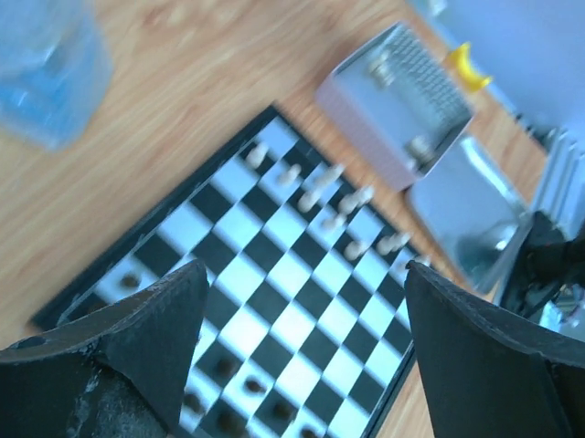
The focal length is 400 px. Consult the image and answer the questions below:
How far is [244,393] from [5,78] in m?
0.318

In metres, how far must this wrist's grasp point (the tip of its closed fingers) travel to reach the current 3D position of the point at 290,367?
0.263

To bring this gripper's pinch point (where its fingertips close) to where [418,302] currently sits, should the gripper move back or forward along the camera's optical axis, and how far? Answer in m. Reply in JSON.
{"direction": "back", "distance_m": 0.020}

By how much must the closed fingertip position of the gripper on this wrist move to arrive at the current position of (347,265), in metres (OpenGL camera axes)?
(0.056, -0.033, -0.285)

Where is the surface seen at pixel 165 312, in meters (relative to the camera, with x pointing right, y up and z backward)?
(-0.033, -0.024, -0.104)

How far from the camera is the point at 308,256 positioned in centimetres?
41.9

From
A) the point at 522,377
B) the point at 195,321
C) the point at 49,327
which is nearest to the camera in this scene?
the point at 522,377

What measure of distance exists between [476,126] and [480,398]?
62.4cm

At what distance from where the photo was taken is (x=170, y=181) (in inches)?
15.88

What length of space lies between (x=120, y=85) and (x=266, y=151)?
0.162 meters

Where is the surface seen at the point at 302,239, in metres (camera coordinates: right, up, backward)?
(0.011, -0.022, -0.421)

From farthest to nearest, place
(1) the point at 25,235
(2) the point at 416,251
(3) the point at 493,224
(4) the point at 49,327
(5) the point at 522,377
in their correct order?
(3) the point at 493,224, (2) the point at 416,251, (1) the point at 25,235, (4) the point at 49,327, (5) the point at 522,377

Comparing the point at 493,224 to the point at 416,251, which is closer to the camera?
the point at 416,251

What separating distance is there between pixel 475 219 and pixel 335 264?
0.258 m

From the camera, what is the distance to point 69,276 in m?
0.347

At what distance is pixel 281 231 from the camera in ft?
1.359

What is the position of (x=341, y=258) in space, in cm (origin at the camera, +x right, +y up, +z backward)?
(5.4, -4.4, -43.4)

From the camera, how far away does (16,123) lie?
339 mm

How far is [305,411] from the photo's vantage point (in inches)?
14.76

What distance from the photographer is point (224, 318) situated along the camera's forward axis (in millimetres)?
368

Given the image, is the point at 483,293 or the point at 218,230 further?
the point at 483,293

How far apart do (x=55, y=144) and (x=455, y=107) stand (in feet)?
1.641

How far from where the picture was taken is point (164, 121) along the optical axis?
1.368 feet

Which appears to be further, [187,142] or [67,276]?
[187,142]

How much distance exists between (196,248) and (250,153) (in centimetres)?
11.5

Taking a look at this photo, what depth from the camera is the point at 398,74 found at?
57.4cm

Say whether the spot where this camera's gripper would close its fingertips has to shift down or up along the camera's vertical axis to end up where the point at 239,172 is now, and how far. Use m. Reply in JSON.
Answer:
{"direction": "up", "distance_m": 0.068}
